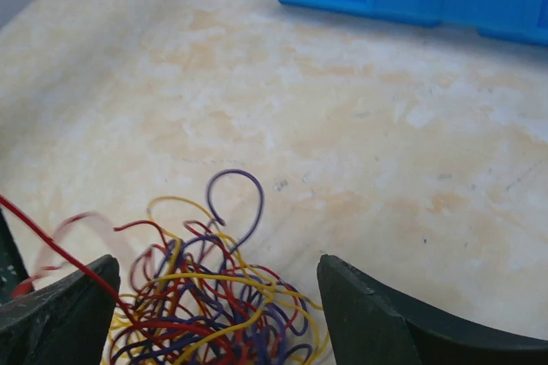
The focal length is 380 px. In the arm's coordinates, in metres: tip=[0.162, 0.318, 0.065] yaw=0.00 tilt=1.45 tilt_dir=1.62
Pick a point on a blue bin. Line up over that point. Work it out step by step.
Blue bin: at (545, 22)
Spot straight below the gripper: (257, 300)
Gap right in the picture ≈ 0.153 m
Gap up in the picture ≈ 0.102 m
Picture right, in the arm's axes = (cos(yaw), sin(yaw)) = (cos(0.00), sin(0.00)) = (1.000, 0.000)
Picture up, in the arm's axes = (-sin(yaw), cos(yaw)) = (0.000, 1.000)
Move = gap right × picture right + gap up × picture up = 0.153 × (1.000, 0.000) + 0.102 × (0.000, 1.000) = (0.153, 0.102) m
Goal = tip + move = (0.162, 0.318) + (0.153, 0.102) = (0.315, 0.420) m
Length of the move = √(0.153² + 0.102²) = 0.184 m
Already lined up (within 0.02 m)? 0.184 ≥ 0.02, so no
